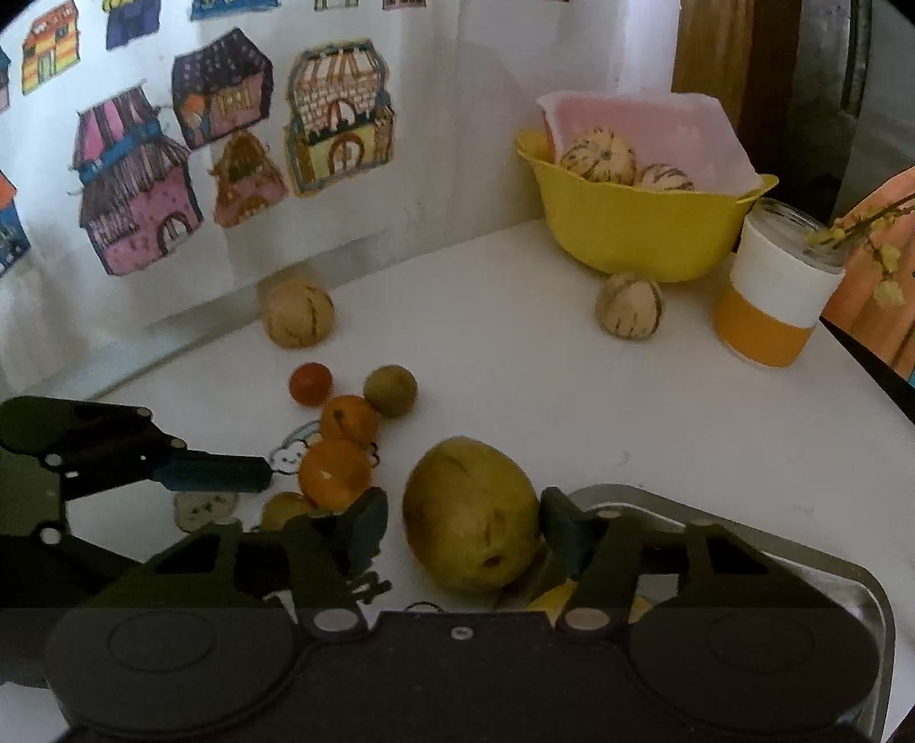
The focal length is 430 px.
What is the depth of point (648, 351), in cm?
26.6
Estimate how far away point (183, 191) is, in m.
0.189
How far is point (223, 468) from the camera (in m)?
0.169
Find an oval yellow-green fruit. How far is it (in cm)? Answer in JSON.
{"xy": [472, 524], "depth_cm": 13.0}
